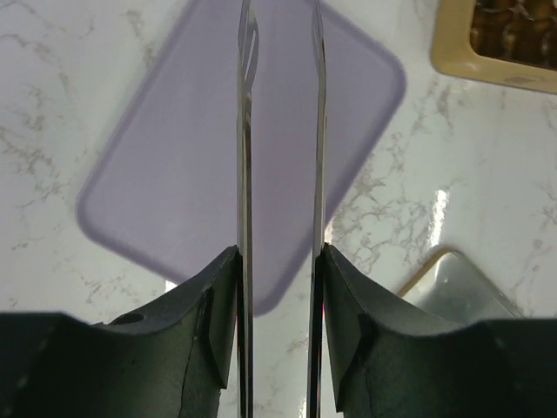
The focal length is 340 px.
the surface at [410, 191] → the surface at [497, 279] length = 16.3cm.
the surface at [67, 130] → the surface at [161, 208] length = 11.1cm.
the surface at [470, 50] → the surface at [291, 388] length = 39.4cm.
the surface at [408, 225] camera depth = 38.1cm.
